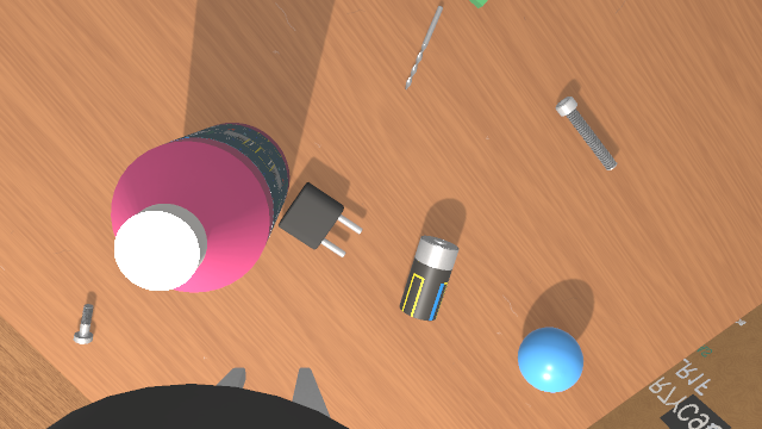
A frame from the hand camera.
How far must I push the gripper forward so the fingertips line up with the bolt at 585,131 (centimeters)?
23.3 centimetres.
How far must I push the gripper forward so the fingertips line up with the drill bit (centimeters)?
23.9 centimetres.
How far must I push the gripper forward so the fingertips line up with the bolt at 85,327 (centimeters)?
19.4 centimetres.
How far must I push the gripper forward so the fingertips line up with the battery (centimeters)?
19.7 centimetres.
